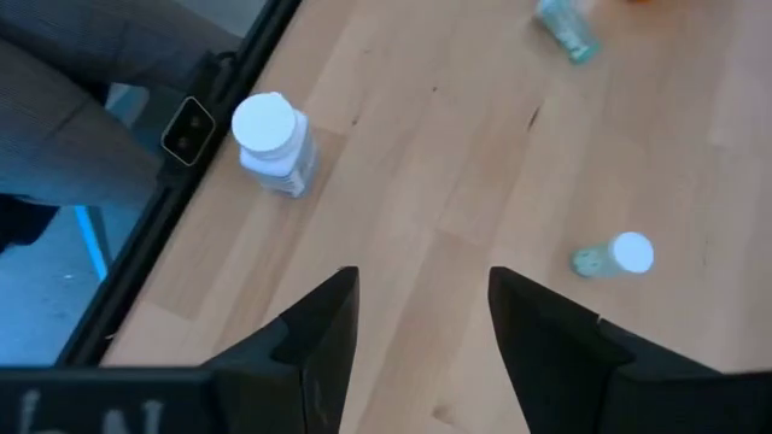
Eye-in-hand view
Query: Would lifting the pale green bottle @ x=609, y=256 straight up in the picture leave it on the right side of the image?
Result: yes
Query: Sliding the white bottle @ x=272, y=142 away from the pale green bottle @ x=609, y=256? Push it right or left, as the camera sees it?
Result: left
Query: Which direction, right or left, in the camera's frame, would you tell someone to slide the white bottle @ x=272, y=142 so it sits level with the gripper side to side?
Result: right
